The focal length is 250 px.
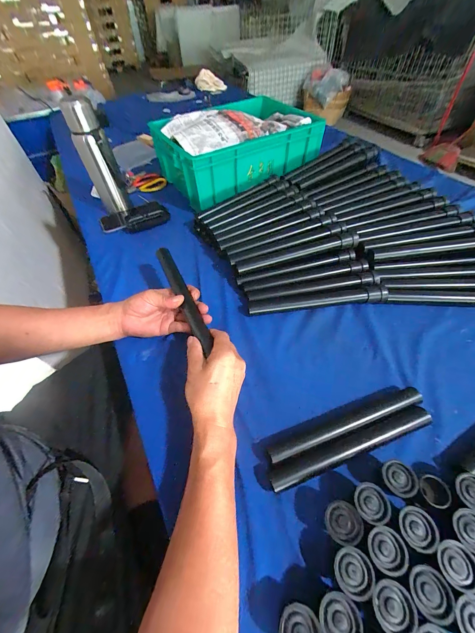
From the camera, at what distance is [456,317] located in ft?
1.43

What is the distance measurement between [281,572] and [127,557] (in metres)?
0.22

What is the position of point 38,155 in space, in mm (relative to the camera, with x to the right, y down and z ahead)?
(-919, -748, 1159)

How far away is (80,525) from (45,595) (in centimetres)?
6.6

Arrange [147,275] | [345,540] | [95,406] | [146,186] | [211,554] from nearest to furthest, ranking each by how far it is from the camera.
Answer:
[211,554] → [345,540] → [95,406] → [147,275] → [146,186]

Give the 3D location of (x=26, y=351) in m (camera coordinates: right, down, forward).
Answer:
(-0.312, 0.051, 0.376)

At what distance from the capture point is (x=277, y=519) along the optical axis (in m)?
0.29

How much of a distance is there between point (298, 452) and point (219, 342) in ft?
0.55

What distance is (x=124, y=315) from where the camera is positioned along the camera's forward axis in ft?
1.37

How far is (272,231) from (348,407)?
364 mm

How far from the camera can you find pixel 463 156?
2.00 meters

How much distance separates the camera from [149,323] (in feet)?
1.39

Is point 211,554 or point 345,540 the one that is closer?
point 211,554

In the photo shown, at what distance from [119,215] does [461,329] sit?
795 mm

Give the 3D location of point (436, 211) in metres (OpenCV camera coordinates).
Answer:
(0.431, -0.229, 0.545)

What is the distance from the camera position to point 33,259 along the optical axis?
2.970 feet

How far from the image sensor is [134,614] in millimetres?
319

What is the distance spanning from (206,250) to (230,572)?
518 mm

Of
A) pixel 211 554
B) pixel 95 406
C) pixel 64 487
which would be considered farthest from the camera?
pixel 95 406

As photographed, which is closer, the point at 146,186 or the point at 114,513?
the point at 114,513

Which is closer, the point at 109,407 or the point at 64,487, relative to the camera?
the point at 64,487

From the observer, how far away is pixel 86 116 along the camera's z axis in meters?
0.51

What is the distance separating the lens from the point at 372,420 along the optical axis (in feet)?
1.09
